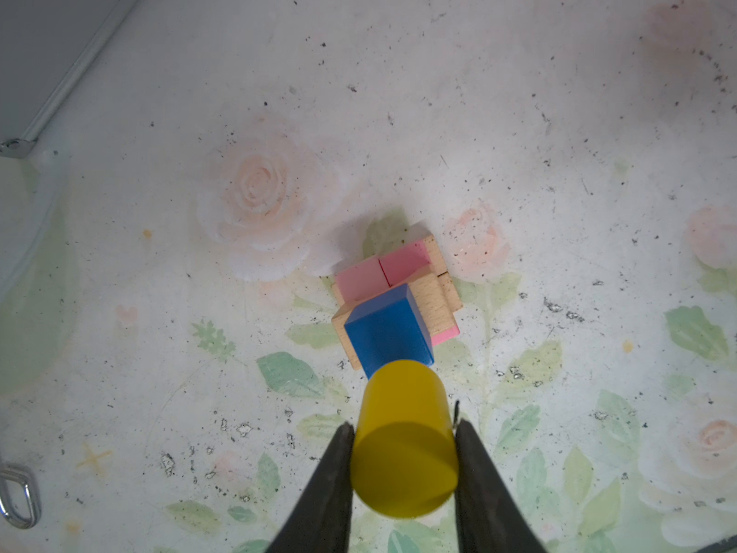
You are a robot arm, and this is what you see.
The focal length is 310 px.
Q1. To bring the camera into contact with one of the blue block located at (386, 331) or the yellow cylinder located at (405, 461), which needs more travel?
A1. the blue block

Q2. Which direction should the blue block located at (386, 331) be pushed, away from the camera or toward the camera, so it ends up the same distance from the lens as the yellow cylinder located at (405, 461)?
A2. toward the camera

